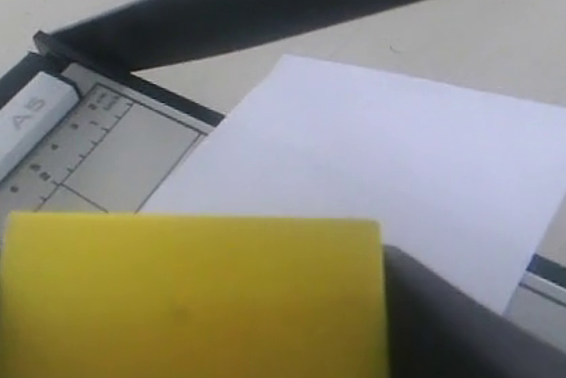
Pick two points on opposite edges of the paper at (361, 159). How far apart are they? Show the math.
Actual size ≈ 10.9 cm
Edges: (226, 121), (552, 214)
Size in pixels = √((552 − 226)² + (214 − 121)²) = 339 px
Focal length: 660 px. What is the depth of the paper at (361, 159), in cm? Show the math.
Depth = focal length × actual size / size in pixels = 660 × 10.9 / 339 = 21.2 cm
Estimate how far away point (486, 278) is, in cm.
19.6
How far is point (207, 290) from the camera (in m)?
0.104
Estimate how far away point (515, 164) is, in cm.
22.8
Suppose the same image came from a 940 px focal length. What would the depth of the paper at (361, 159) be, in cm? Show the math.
Depth = focal length × actual size / size in pixels = 940 × 10.9 / 339 = 30.2 cm
